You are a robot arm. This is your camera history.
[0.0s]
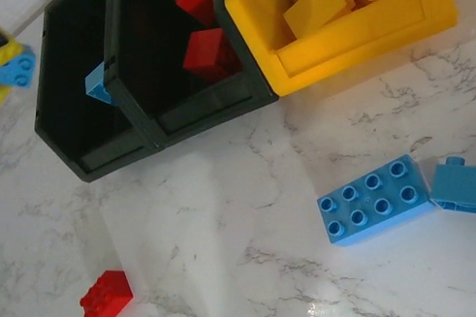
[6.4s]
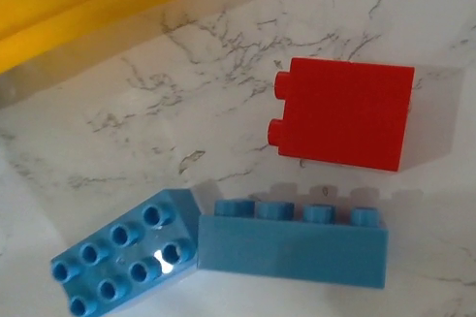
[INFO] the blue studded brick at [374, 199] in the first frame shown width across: 3.4cm
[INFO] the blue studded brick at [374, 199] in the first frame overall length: 6.4cm
